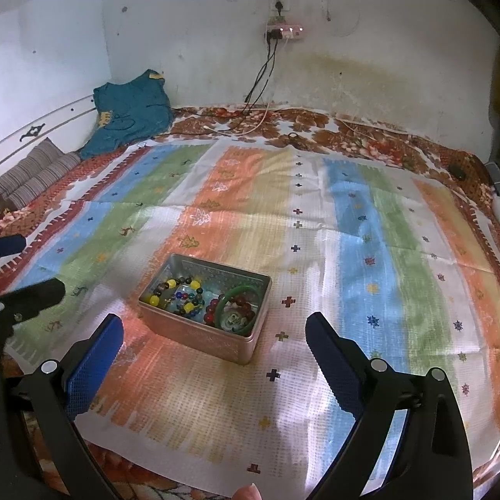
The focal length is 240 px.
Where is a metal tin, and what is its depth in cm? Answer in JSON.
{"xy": [215, 277], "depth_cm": 31.6}
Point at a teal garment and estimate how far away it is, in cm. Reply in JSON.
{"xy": [138, 107], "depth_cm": 91.9}
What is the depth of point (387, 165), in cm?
63.6
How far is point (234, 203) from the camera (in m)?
0.504
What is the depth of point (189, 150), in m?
0.729
